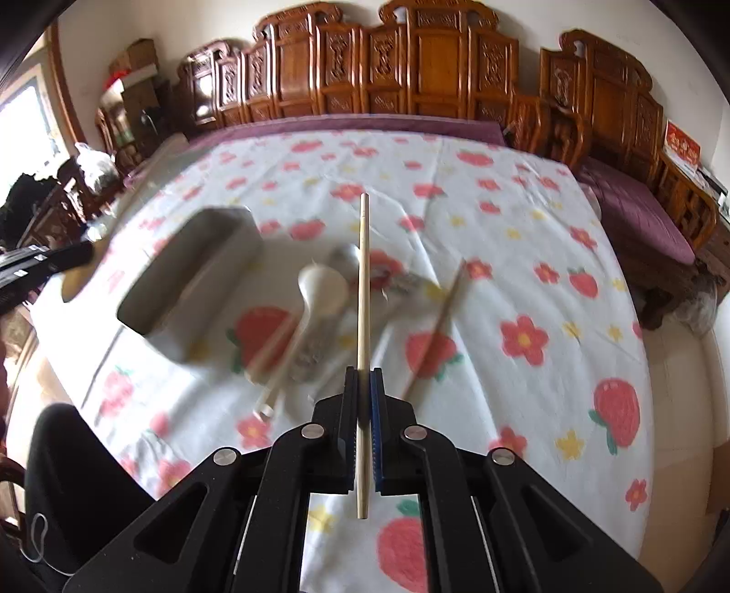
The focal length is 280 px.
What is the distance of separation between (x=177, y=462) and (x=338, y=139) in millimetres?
680

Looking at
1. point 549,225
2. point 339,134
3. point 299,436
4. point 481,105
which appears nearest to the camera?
point 299,436

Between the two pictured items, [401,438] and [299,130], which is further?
[299,130]

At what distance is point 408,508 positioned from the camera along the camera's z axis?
0.555ft

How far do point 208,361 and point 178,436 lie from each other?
8.7 centimetres

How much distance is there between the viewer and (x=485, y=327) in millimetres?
257

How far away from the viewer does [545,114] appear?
0.465 metres

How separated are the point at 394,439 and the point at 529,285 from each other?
0.281m

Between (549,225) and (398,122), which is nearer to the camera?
(549,225)

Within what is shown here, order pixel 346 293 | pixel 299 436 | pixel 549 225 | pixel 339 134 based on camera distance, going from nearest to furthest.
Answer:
1. pixel 299 436
2. pixel 346 293
3. pixel 549 225
4. pixel 339 134

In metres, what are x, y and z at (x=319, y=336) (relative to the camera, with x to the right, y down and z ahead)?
(-0.042, 0.027, 0.266)

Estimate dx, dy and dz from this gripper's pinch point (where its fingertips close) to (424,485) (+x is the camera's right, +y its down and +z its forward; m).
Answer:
(0.016, 0.013, -0.063)

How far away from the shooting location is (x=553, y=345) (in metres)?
0.236

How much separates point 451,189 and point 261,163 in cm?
41.9

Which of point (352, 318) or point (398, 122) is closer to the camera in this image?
point (352, 318)

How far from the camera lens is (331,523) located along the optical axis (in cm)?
16.5

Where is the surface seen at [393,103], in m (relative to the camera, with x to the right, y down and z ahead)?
(0.135, -0.916, 1.014)

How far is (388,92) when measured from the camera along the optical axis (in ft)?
3.229

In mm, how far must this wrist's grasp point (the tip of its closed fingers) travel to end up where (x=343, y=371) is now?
117

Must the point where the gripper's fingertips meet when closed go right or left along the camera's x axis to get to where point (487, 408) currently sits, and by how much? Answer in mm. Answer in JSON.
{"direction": "right", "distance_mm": 103}

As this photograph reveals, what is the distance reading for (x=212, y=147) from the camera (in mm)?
720

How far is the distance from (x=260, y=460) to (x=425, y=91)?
4.407 feet

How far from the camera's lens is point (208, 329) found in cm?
28.2

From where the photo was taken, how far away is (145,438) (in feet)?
0.671

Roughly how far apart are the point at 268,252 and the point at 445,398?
274 mm

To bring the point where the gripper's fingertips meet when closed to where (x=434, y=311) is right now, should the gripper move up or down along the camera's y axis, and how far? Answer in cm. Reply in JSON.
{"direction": "up", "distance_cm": 3.3}

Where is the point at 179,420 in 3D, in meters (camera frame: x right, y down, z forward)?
(-0.181, 0.112, 0.218)
